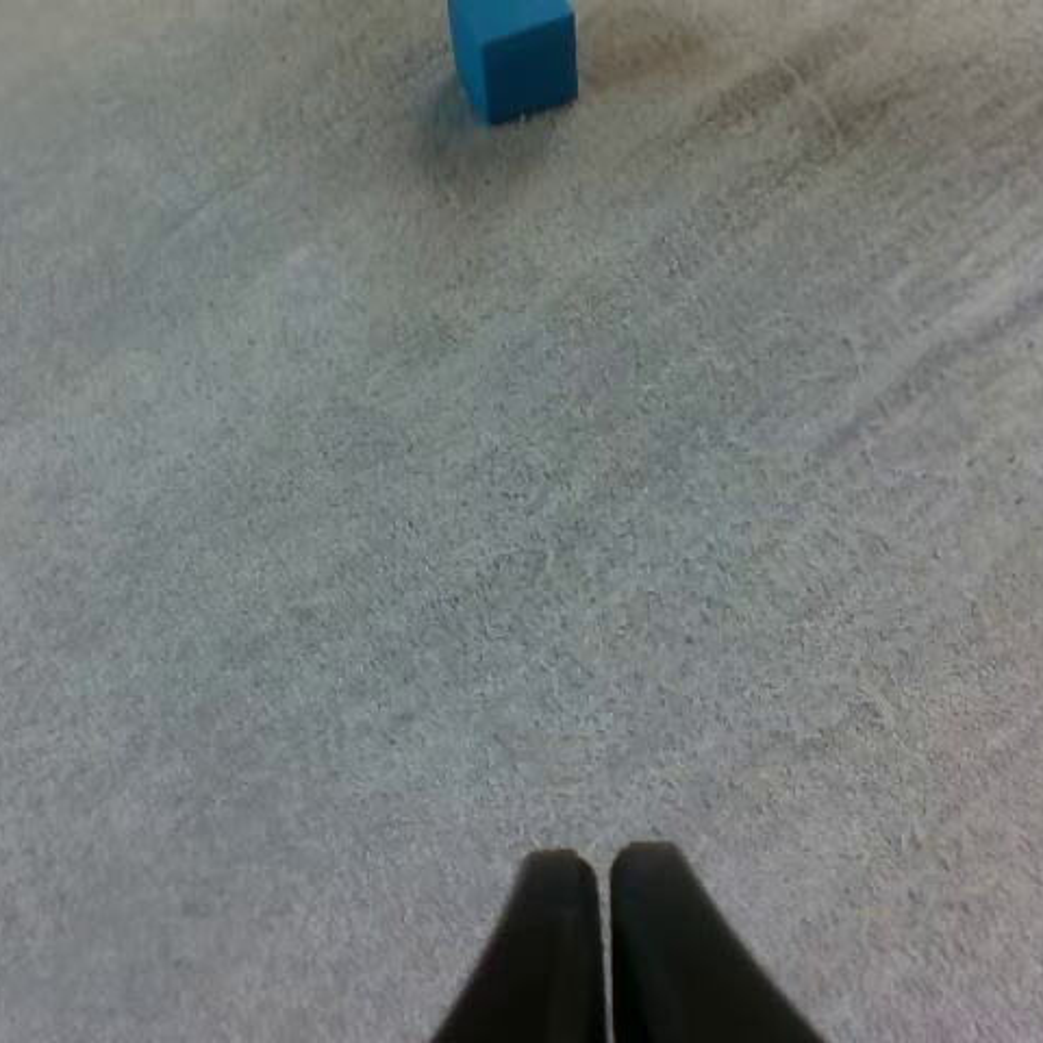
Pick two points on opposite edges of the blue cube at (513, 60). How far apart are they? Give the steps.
True span ≈ 4.9 cm
Edge pixels: (454, 63), (576, 58)
Apparent span = √((576 − 454)² + (63 − 58)²) = 122 px
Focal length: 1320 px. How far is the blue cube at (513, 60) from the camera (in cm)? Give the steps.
Depth = focal length × true span ÷ apparent span = 1320 × 4.9 ÷ 122 = 53.0 cm
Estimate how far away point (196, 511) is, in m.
0.44
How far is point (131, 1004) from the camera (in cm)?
35.9
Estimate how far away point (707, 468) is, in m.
0.44
